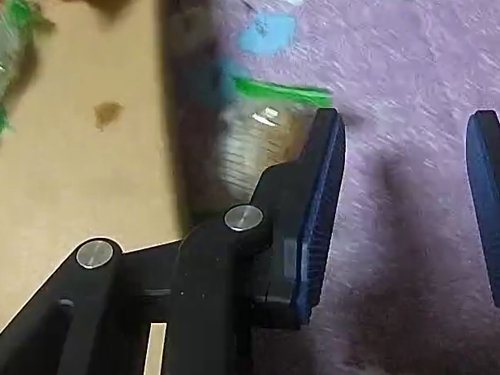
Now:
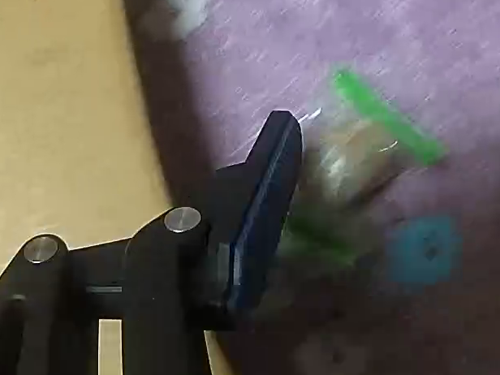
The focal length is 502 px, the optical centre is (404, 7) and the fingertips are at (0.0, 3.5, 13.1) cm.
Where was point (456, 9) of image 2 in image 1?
out of view
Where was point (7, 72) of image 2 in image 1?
[73, 198]
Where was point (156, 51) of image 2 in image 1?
[219, 200]
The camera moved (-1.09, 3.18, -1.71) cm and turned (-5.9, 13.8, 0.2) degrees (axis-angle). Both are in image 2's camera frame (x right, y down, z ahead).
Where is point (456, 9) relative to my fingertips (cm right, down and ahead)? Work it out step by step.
Same point in image 1: out of view, so can't triangulate
Depth ≈ 17.8 cm
Right of the camera = (x − centre x) × depth ÷ focal length = (456 − 404) × 17.8 ÷ 502 = 1.8 cm
Down from the camera = (y − centre y) × depth ÷ focal length = (9 − 7) × 17.8 ÷ 502 = 0.1 cm
From the fingertips = (right, down, depth) − fingertips = (1.8, 0.1, 17.8) − (0.0, 3.5, 13.1) = (1.8, -3.4, 4.7) cm
Would the fingertips close on that exact spot? no
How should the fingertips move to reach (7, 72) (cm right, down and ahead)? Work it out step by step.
Same point in image 1: (73, 198)
Lens distortion: too large to triangulate
Depth ≈ 12.4 cm
Right of the camera ≈ -12.9 cm
Down from the camera ≈ 2.1 cm
From the fingertips = (right, down, depth) − fingertips = (-12.9, 2.1, 12.4) − (0.0, 3.5, 13.1) = (-12.9, -1.4, -0.7) cm
Would the fingertips close on that exact spot? no
